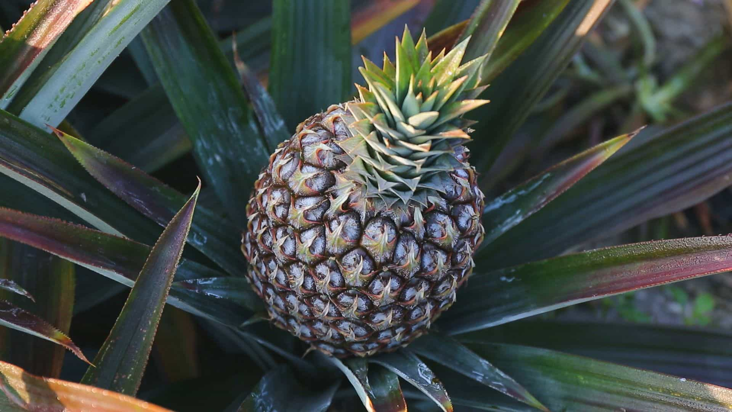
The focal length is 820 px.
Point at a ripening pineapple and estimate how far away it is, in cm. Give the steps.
Location: (372, 206)
Opposite edges: (310, 343), (466, 39)
Size in the image = sqrt((466 - 310)^2 + (343 - 39)^2) = 342 px
True size ≈ 18.9 cm
Depth = focal length * true size / size in the image = 820 * 18.9 / 342 = 45.3 cm
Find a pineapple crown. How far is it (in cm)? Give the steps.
Location: (412, 121)
Opposite edges: (380, 198), (466, 38)
Size in the image = sqrt((466 - 380)^2 + (198 - 38)^2) = 182 px
True size ≈ 9.4 cm
Depth = focal length * true size / size in the image = 820 * 9.4 / 182 = 42.4 cm
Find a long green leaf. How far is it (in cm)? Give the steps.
Location: (141, 311)
Opposite edges: (108, 388), (198, 183)
Size in the image = sqrt((198 - 108)^2 + (388 - 183)^2) = 224 px
True size ≈ 11.5 cm
Depth = focal length * true size / size in the image = 820 * 11.5 / 224 = 42.1 cm
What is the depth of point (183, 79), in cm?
52.8
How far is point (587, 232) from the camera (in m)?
0.589
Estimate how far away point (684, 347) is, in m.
0.574
